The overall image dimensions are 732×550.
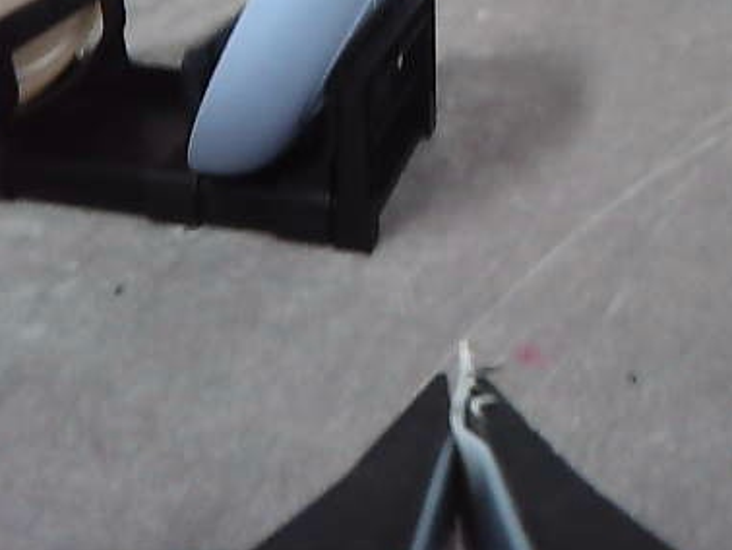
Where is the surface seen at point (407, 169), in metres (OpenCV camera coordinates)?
(0.020, -0.051, 0.418)

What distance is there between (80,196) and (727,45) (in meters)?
0.390

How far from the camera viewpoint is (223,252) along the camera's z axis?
1.209 ft

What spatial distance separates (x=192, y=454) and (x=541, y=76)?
31.7 centimetres

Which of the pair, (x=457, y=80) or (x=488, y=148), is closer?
(x=488, y=148)

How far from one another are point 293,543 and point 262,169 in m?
0.299

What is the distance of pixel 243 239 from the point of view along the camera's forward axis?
376 mm

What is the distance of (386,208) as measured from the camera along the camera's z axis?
1.285 ft

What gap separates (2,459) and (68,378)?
0.119 ft

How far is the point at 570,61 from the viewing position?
1.684 ft

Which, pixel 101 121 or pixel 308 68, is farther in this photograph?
pixel 101 121

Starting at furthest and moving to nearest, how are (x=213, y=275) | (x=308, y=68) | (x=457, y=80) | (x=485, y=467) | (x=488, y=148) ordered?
1. (x=457, y=80)
2. (x=488, y=148)
3. (x=213, y=275)
4. (x=308, y=68)
5. (x=485, y=467)

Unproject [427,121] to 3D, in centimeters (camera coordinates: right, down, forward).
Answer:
(3.1, -7.9, 44.1)

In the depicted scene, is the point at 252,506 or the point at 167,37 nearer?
the point at 252,506

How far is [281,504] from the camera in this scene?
0.265 metres

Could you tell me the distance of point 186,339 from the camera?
1.070 feet

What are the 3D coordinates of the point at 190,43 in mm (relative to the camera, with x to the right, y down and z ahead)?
(-108, -144, 552)

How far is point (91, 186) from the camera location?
392mm

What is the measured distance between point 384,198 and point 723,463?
0.181m

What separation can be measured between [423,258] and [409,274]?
12 millimetres

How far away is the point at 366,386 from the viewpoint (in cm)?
30.2

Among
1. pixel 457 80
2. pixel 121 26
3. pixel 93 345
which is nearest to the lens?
pixel 93 345

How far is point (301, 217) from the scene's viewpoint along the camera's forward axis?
36.6 cm
